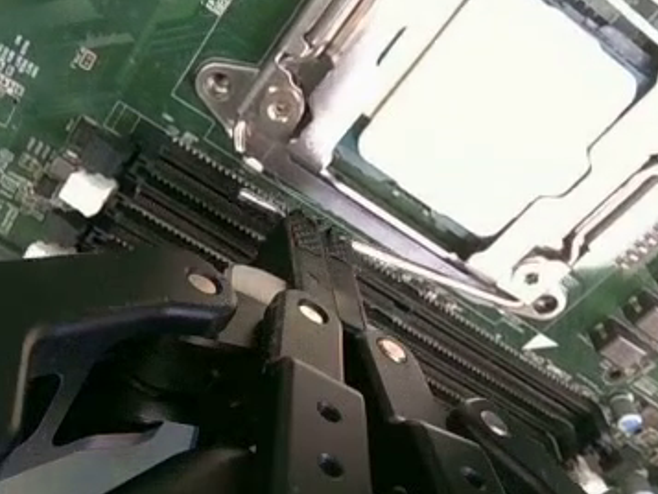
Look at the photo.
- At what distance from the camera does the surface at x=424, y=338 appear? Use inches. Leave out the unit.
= 7.3
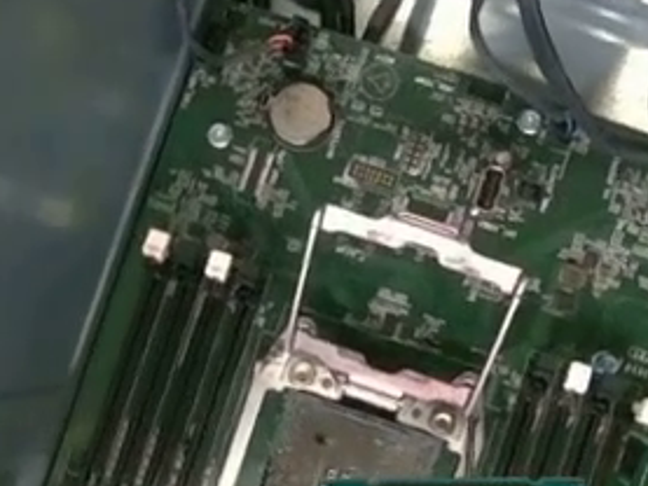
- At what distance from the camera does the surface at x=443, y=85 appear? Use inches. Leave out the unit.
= 11.8
